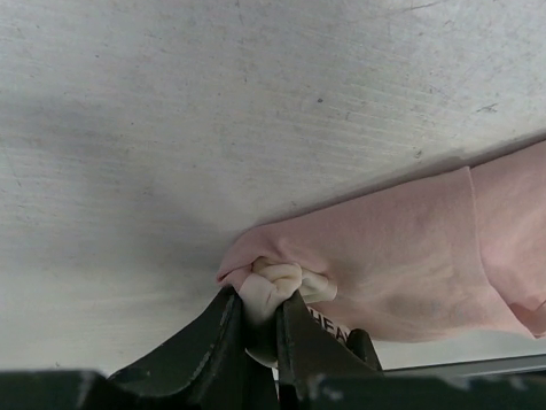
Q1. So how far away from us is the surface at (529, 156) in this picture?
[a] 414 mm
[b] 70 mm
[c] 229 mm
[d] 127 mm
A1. d

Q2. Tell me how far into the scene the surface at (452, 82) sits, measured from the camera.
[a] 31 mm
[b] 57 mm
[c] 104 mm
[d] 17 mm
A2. c

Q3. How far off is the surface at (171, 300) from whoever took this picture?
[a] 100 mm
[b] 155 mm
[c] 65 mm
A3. b

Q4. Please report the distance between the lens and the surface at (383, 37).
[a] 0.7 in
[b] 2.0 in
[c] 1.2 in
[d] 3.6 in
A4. d

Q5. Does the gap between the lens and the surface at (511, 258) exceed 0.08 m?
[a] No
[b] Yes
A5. b

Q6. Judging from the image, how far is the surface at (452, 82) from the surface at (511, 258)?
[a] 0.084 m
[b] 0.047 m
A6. a

